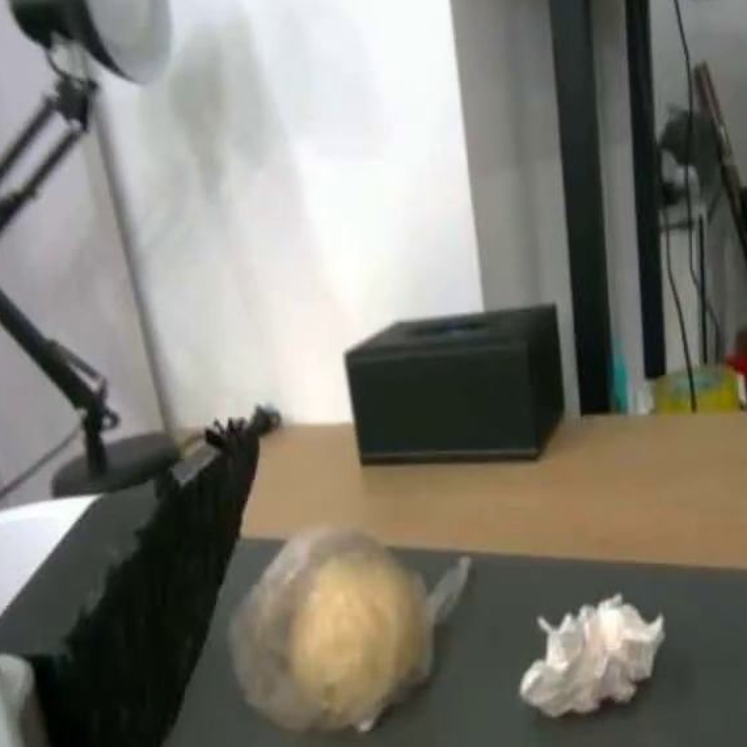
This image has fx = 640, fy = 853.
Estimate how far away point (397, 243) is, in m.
0.761
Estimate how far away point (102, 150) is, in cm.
91.1
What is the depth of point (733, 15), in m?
2.421
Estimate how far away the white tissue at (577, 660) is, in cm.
32.4
